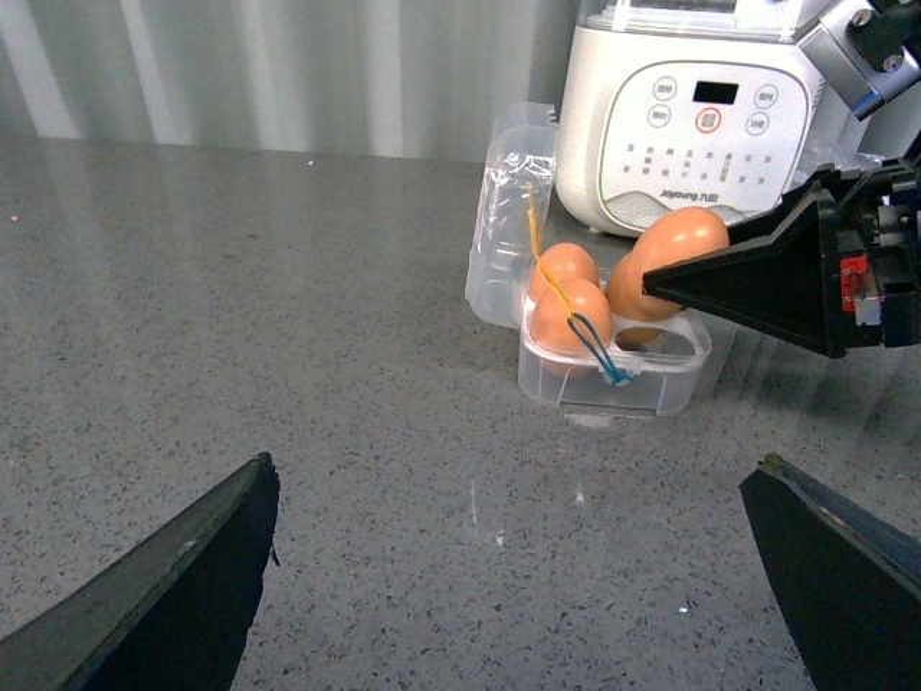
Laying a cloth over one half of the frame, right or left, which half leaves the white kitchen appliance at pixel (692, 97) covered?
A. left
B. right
B. right
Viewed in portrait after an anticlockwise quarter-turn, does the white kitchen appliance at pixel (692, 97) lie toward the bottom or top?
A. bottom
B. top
B. top
